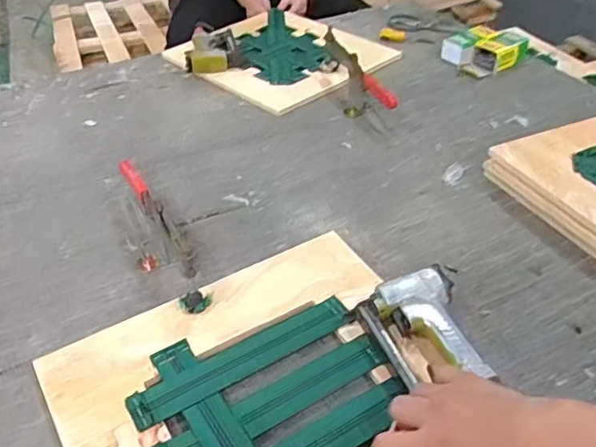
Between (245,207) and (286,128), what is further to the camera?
(286,128)

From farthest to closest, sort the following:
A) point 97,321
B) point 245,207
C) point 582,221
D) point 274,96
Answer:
point 274,96 > point 245,207 > point 582,221 > point 97,321

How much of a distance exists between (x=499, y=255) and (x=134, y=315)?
0.51 metres

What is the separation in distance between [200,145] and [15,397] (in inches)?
22.10

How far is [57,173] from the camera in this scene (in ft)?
3.22

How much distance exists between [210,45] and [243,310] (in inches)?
32.71

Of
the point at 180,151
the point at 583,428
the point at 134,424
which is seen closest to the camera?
the point at 583,428

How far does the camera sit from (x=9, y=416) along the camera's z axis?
2.055ft

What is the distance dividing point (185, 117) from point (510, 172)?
0.63 meters

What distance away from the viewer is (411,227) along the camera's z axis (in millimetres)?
864

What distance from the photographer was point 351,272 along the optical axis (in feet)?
2.52

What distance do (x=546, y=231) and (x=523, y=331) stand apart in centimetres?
22.2

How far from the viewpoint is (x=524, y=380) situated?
67.3 centimetres

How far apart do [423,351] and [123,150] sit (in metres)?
0.67

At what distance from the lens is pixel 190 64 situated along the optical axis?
1.25 metres

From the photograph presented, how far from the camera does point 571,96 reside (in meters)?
1.24

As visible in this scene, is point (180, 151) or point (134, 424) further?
point (180, 151)

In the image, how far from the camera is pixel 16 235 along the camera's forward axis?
854 mm

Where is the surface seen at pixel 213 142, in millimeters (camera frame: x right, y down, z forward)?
(-163, -156, 1066)

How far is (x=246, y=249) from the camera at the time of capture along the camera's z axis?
83.6 centimetres

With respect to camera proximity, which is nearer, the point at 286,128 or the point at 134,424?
the point at 134,424

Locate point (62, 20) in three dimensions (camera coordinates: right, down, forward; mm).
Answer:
(-1124, -969, 2606)

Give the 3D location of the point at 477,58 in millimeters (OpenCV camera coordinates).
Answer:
(413, -380, 1291)
